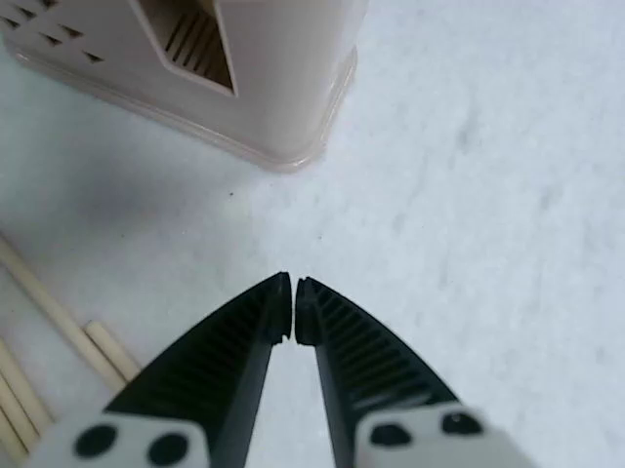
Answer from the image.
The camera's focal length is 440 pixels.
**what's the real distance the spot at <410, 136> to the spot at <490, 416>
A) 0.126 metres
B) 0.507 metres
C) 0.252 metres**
A

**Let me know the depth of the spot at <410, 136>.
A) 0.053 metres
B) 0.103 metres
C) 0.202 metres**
C

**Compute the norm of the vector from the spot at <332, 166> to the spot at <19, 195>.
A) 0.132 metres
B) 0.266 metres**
A

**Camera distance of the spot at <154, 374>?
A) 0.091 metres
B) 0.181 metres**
A

